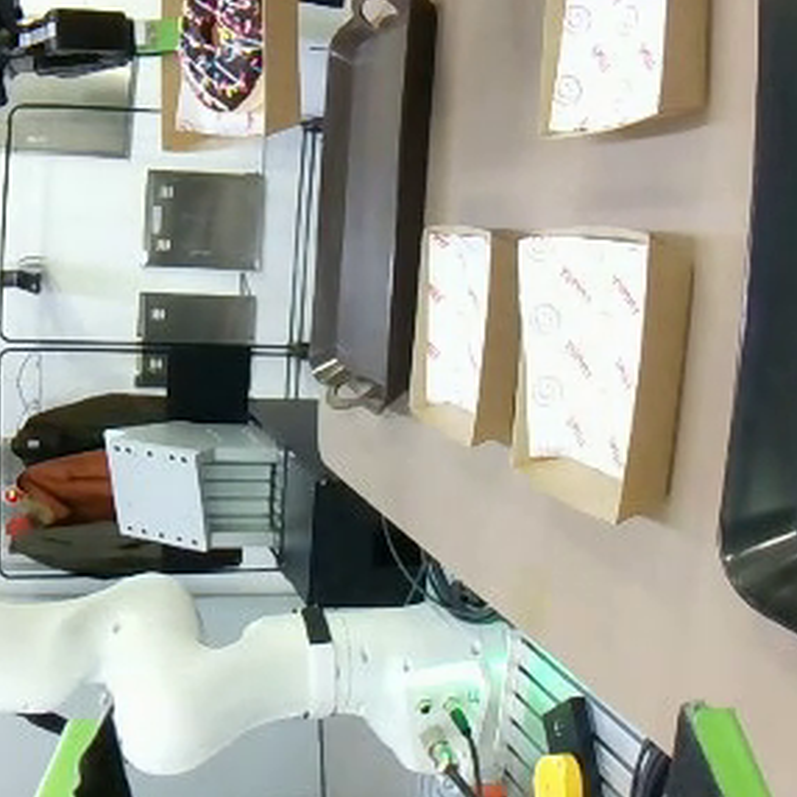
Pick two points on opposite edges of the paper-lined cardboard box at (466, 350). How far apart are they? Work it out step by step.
Real span ≈ 15.2 cm
Endpoints: (458, 441), (477, 230)
Span in the image = √((477 − 458)² + (441 − 230)²) = 212 px
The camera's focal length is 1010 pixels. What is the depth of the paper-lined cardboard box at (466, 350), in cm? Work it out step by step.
Depth = focal length × real span / span in the image = 1010 × 15.2 / 212 = 72.4 cm
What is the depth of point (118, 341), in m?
4.27
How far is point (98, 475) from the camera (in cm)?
402.5
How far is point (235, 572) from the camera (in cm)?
430.8
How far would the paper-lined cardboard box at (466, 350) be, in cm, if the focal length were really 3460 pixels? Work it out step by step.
Depth = focal length × real span / span in the image = 3460 × 15.2 / 212 = 248.1 cm
